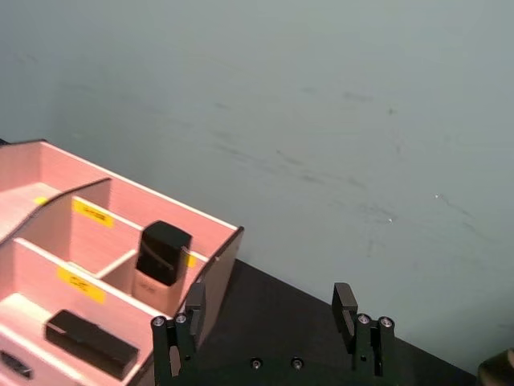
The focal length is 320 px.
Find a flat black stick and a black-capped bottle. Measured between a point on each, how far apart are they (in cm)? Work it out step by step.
Flat black stick: at (88, 343), depth ≈ 24.7 cm
Black-capped bottle: at (161, 257), depth ≈ 26.1 cm
Difference in the image plane ≈ 8.4 cm
Depth difference = 26.1 − 24.7 = 1.4 cm
Distance = √(difference in the image plane² + depth difference²) = √(8.4² + 1.4²) = 8.5 cm
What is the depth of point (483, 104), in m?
0.351
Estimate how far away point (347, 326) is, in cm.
13.9
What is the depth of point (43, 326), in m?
0.270
